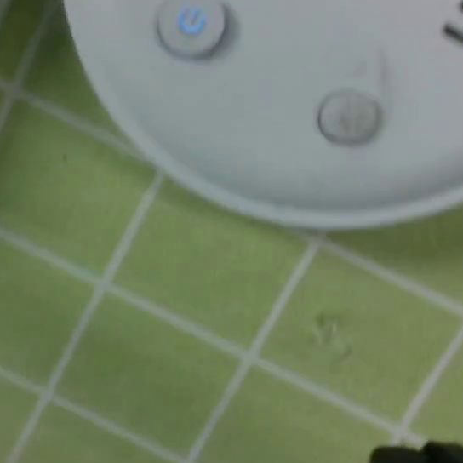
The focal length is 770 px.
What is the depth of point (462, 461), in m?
0.101
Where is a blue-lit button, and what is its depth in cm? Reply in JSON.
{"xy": [191, 20], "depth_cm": 17.5}
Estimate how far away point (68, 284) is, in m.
0.222
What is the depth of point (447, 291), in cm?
21.3
